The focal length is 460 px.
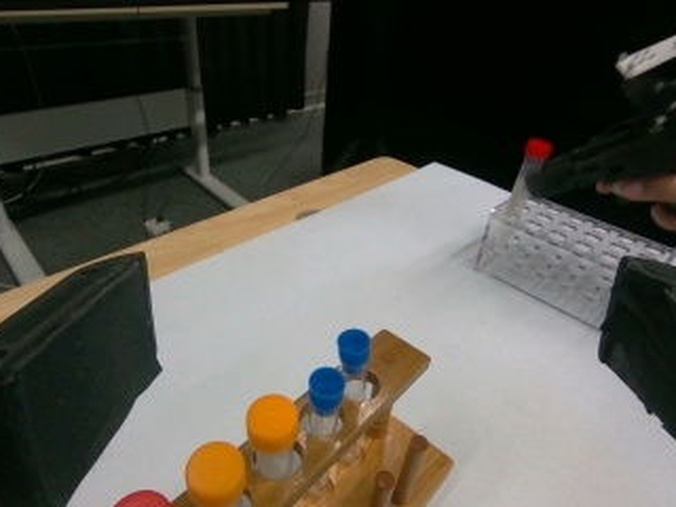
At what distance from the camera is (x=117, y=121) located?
1631 millimetres

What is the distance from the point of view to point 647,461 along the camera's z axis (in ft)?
1.048

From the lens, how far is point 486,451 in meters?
0.316

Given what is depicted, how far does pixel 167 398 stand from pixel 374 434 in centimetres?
15.2

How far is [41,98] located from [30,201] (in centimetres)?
39.3

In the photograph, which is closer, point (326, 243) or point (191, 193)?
point (326, 243)

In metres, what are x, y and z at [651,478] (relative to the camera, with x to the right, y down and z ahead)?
(0.211, 0.152, 0.309)

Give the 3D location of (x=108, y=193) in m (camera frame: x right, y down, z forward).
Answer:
(-0.918, -0.242, 1.817)

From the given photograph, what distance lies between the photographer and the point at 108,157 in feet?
6.710

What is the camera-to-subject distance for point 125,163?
2.007 m

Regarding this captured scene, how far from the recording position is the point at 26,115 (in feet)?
4.697

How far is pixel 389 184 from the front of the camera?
65.3 cm

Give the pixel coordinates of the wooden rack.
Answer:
[383,423]

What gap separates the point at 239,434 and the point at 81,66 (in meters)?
1.916

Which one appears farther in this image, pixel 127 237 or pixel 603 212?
pixel 127 237

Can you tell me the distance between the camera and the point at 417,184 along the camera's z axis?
66.0cm

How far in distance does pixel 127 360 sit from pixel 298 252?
416 mm
